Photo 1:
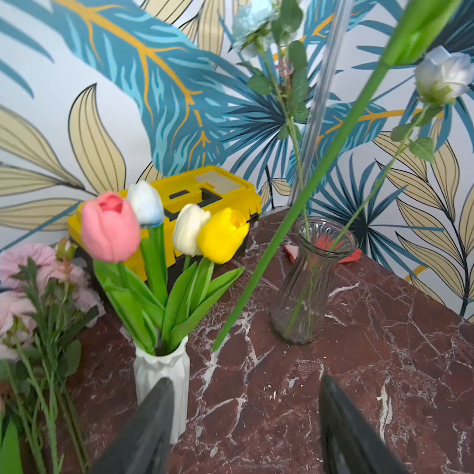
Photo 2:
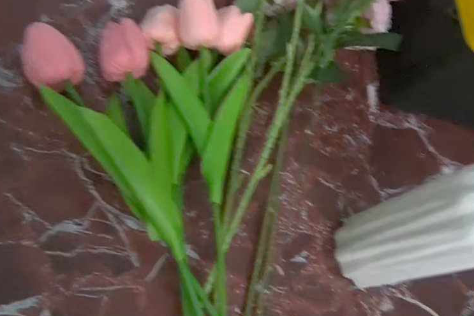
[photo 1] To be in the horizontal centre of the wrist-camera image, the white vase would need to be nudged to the right.
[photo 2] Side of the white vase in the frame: right.
